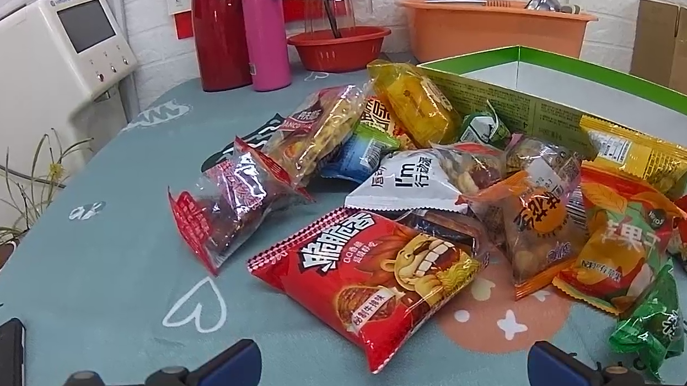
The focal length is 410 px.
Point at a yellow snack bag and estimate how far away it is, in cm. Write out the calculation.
Position in the image: (413, 98)
Opposite edges: (394, 116), (435, 85)
Apparent size = √((435 - 394)² + (116 - 85)²) = 51 px
Actual size ≈ 4.5 cm
Depth = focal length · actual size / apparent size = 410 · 4.5 / 51 = 36.2 cm
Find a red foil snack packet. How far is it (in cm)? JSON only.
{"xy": [374, 277], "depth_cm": 20.9}
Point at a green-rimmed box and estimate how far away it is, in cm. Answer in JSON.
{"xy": [554, 83], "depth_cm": 48.0}
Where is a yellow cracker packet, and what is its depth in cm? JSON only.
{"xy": [661, 163], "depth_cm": 22.6}
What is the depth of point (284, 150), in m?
0.306
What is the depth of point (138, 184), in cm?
36.4
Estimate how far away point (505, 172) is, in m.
0.267
